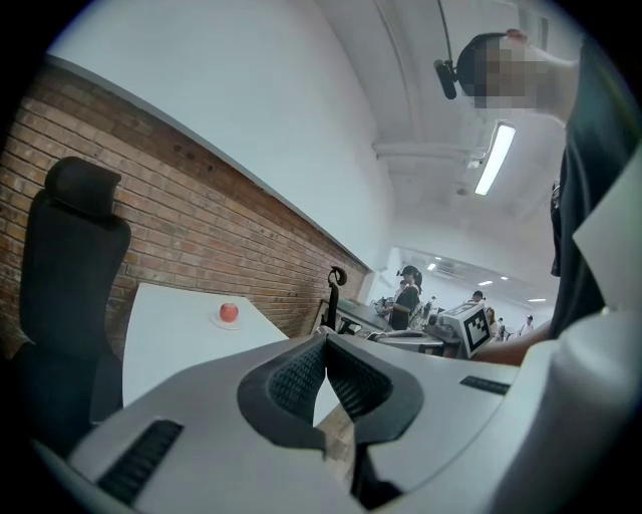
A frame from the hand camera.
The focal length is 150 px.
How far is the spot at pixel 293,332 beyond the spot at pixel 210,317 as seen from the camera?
3.2 ft
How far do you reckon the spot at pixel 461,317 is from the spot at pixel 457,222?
11.7 ft
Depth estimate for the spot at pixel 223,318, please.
1.8 ft
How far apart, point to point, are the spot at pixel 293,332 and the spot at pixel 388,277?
10.3 ft
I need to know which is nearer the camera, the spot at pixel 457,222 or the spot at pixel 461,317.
The spot at pixel 461,317
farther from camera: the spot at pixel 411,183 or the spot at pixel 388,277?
The spot at pixel 388,277
